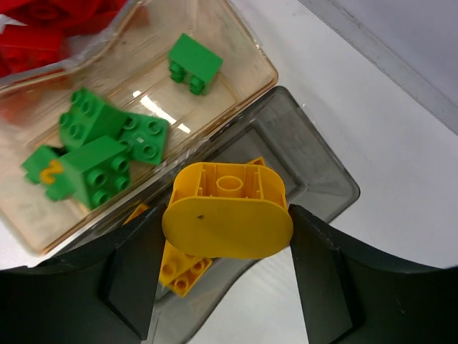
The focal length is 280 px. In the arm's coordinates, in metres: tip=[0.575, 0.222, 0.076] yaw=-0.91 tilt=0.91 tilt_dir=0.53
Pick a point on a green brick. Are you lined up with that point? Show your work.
Green brick: pixel (195, 66)
Spot straight below the gripper: (226, 210)
Gap right in the picture ≈ -0.016 m
Gap up in the picture ≈ 0.088 m
Picture right, in the arm's axes = (cos(yaw), sin(yaw)) = (cos(-0.91), sin(-0.91)) = (0.614, -0.790)
Picture up, in the arm's axes = (-sin(yaw), cos(yaw)) = (0.790, 0.614)
Move = gap right × picture right + gap up × picture up = -0.016 × (0.614, -0.790) + 0.088 × (0.790, 0.614) = (0.060, 0.067) m
New position = tip + move = (0.575, 0.222) + (0.060, 0.067) = (0.635, 0.289) m
Distance to move = √(0.060² + 0.067²) = 0.090 m
Lined up (within 0.02 m)? 0.090 ≥ 0.02, so no
